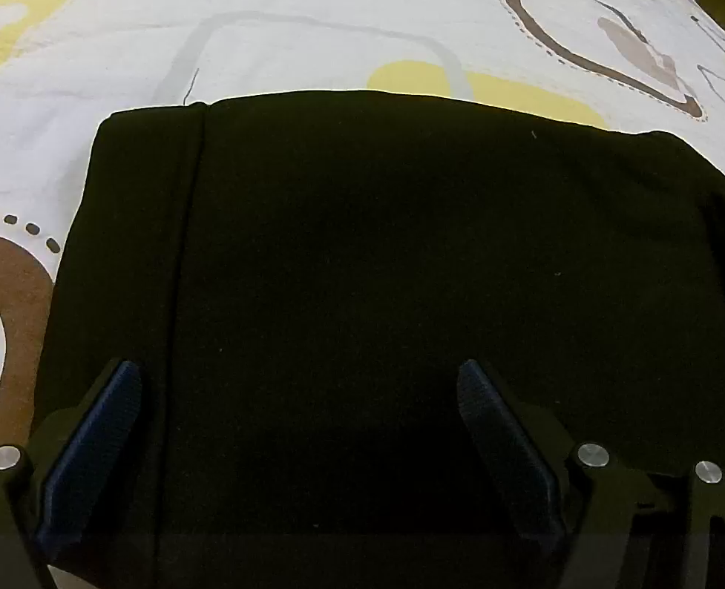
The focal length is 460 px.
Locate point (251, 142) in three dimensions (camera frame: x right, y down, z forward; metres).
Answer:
(-0.037, -0.052, 0.145)

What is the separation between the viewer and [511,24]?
1.017 ft

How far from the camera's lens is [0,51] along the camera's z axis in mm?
175

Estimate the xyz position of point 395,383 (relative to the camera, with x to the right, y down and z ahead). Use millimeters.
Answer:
(9, 24, 122)

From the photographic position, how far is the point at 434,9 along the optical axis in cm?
28.8

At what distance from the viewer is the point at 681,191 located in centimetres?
19.8

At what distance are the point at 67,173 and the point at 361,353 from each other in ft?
0.437

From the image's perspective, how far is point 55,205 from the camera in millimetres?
138

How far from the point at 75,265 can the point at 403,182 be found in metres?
0.111

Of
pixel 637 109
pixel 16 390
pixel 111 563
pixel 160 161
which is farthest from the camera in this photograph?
pixel 637 109

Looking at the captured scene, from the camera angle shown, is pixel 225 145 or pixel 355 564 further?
pixel 225 145

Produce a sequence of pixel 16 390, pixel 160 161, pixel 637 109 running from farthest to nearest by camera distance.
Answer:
pixel 637 109, pixel 160 161, pixel 16 390

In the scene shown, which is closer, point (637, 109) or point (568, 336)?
point (568, 336)

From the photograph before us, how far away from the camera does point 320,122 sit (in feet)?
0.503

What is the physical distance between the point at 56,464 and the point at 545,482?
0.284 ft

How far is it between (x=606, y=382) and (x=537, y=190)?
78 mm

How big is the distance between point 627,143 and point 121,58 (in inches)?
10.71

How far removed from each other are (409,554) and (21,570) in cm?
8.6

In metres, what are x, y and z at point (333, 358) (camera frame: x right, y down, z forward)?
(-0.008, 0.017, 0.121)

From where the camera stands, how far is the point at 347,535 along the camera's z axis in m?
0.100

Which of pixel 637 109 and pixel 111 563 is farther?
pixel 637 109

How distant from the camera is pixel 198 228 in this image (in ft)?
0.419

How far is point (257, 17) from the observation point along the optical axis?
231 mm
